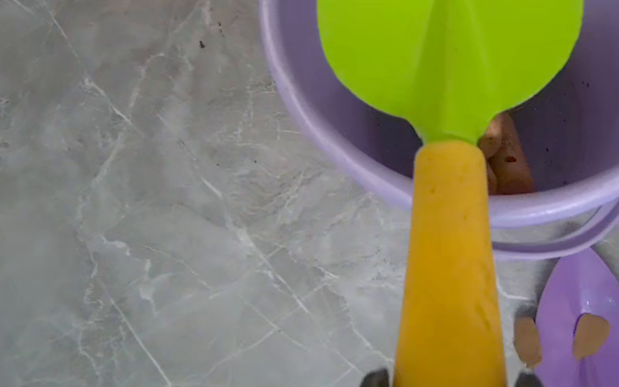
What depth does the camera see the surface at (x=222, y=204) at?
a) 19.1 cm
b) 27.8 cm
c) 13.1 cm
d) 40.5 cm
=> d
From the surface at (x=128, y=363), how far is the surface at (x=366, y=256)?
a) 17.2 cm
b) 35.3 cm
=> a
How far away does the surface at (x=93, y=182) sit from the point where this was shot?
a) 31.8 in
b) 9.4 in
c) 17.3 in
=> c
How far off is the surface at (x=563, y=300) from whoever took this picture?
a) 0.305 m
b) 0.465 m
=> a
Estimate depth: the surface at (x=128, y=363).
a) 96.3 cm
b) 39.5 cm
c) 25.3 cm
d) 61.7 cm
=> b
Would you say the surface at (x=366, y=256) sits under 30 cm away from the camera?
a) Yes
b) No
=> b
